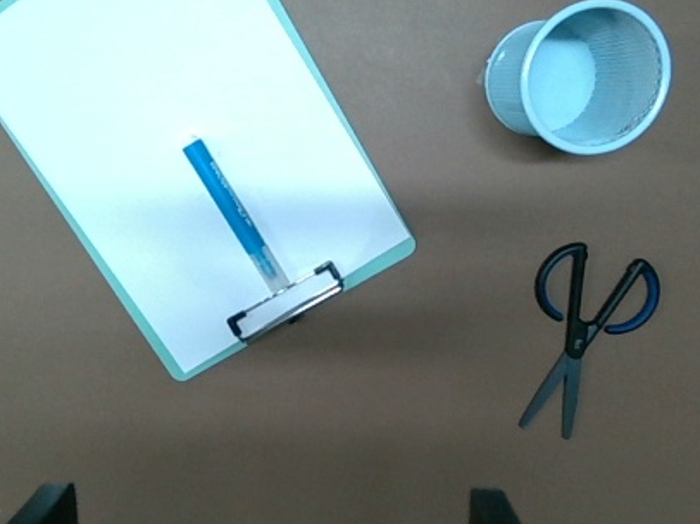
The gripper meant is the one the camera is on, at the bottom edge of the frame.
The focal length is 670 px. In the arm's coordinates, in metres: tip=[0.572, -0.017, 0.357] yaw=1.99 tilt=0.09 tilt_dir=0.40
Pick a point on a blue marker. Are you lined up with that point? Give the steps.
Blue marker: pixel (228, 204)
Spot straight below the gripper: (304, 248)
Error right in the image ≈ -0.055 m
Error up in the image ≈ 0.037 m
Image right, in the arm's axes = (cos(yaw), sin(yaw)) = (cos(1.99), sin(1.99)) = (-0.407, 0.913)
Image up, in the arm's axes = (-sin(yaw), cos(yaw)) = (-0.913, -0.407)
Move = error right × image right + error up × image up = -0.055 × (-0.407, 0.913) + 0.037 × (-0.913, -0.407) = (-0.011, -0.065) m
Target = tip + move = (0.572, -0.017) + (-0.011, -0.065) = (0.561, -0.082) m
Length of the move = √((-0.011)² + (-0.065)²) = 0.066 m
Lined up (within 0.02 m)? 0.066 ≥ 0.02, so no
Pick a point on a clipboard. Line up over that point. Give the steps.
Clipboard: pixel (156, 40)
Spot straight below the gripper: (304, 248)
Error right in the image ≈ -0.104 m
Error up in the image ≈ 0.154 m
Image right, in the arm's axes = (cos(yaw), sin(yaw)) = (cos(1.99), sin(1.99)) = (-0.407, 0.913)
Image up, in the arm's axes = (-sin(yaw), cos(yaw)) = (-0.913, -0.407)
Move = error right × image right + error up × image up = -0.104 × (-0.407, 0.913) + 0.154 × (-0.913, -0.407) = (-0.098, -0.158) m
Target = tip + move = (0.572, -0.017) + (-0.098, -0.158) = (0.474, -0.175) m
Length of the move = √((-0.098)² + (-0.158)²) = 0.186 m
Lined up to begin with (within 0.02 m)? 0.186 ≥ 0.02, so no
